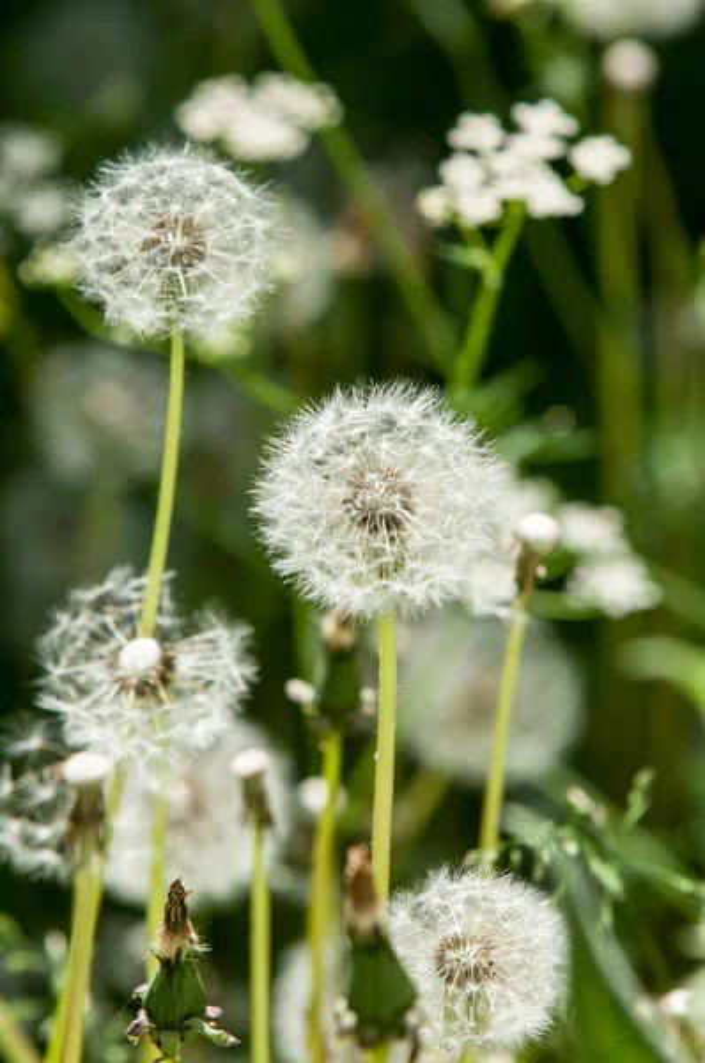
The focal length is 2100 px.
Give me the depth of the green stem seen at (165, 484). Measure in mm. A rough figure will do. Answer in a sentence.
Its depth is about 407 mm.
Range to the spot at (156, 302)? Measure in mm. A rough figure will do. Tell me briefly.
Around 415 mm.
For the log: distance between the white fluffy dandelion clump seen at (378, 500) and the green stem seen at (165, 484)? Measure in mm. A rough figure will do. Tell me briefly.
About 43 mm, straight-line.
